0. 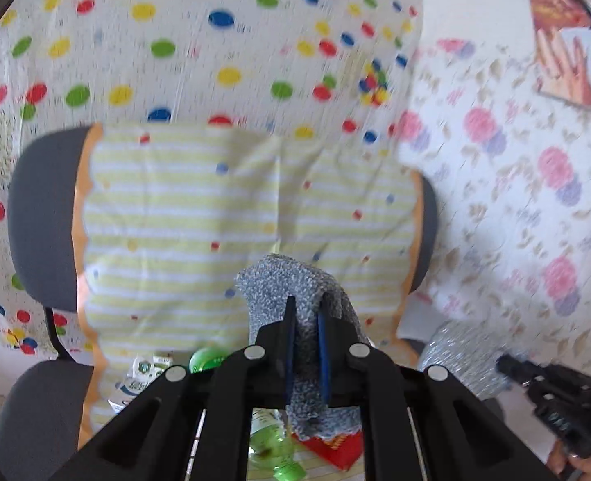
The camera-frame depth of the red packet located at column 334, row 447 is 22.6 centimeters.
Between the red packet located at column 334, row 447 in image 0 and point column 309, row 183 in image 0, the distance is 36.0 centimeters.
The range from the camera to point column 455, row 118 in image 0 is 58.1 centimeters.
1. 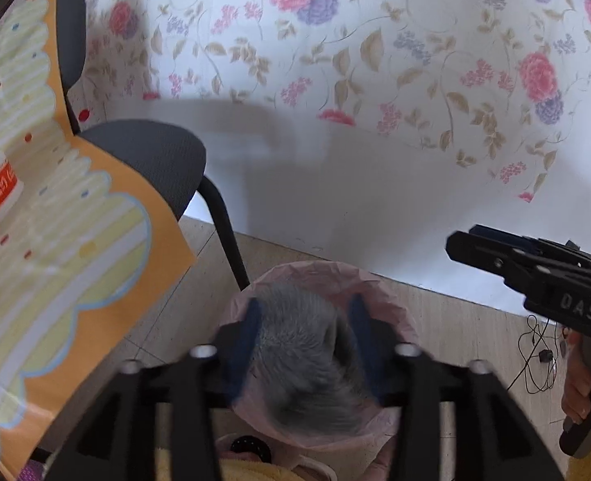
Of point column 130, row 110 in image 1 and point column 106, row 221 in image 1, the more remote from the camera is point column 130, row 110 in image 1.
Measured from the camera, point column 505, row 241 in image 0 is 50.0 centimeters away.
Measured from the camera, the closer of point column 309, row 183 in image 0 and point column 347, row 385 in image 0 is point column 347, row 385 in image 0.
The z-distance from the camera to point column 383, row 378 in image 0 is 6.0 centimeters.
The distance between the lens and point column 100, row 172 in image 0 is 25.1 centimeters.
